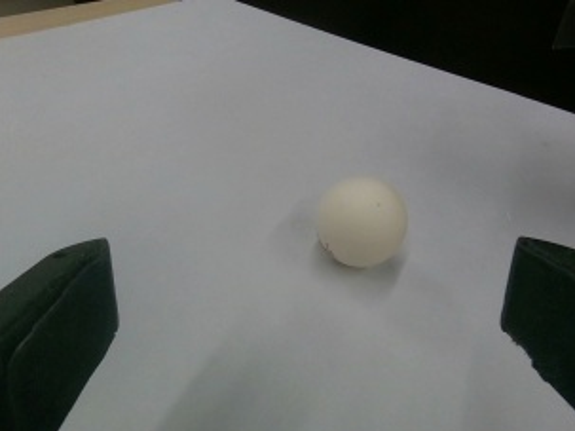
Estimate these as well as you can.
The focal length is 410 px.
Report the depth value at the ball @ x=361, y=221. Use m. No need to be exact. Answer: Approximately 0.16 meters
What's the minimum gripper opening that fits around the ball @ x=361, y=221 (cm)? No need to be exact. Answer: Approximately 4 centimeters
